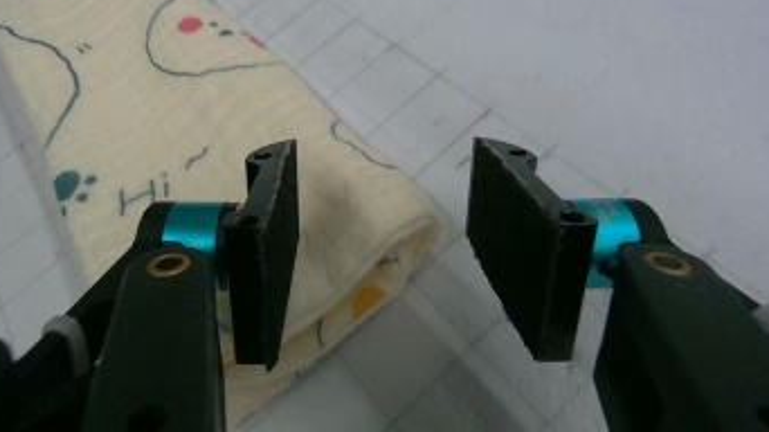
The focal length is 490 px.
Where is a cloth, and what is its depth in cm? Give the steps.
Position in the image: (158, 93)
Edges: (57, 210), (240, 27)
Apparent size = √((240 − 57)² + (210 − 27)²) = 259 px
Real size ≈ 7.2 cm
Distance = focal length × real size / apparent size = 490 × 7.2 / 259 = 13.6 cm
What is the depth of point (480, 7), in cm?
15.3
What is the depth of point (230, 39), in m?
0.14
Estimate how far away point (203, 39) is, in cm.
14.7
